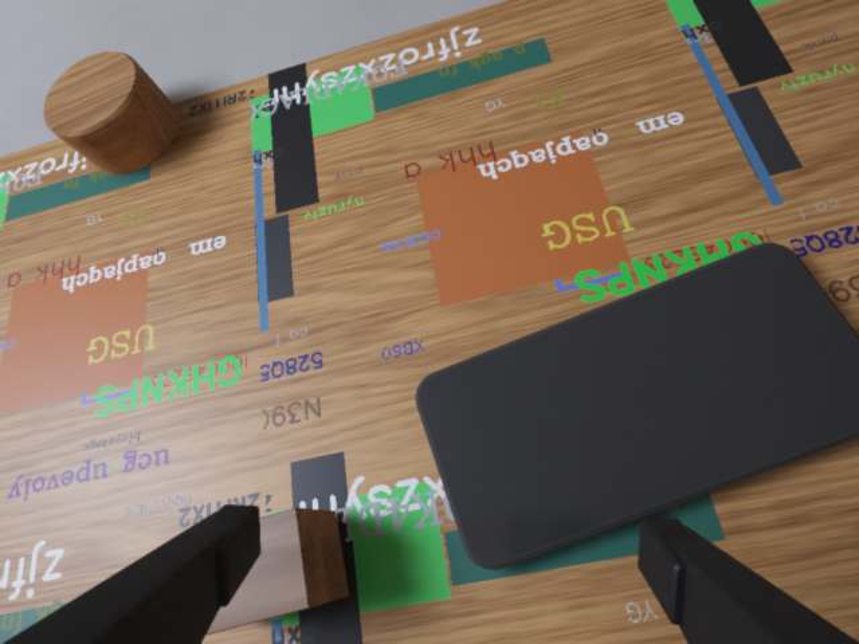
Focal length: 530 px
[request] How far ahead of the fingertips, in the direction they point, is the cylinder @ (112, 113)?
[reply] Approx. 154 mm
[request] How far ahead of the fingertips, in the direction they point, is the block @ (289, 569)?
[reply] Approx. 46 mm
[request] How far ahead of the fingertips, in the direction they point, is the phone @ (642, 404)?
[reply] Approx. 76 mm
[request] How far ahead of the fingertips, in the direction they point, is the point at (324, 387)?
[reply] Approx. 106 mm
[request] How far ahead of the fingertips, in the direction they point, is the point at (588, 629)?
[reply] Approx. 55 mm
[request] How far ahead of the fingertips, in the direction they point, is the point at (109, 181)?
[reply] Approx. 179 mm
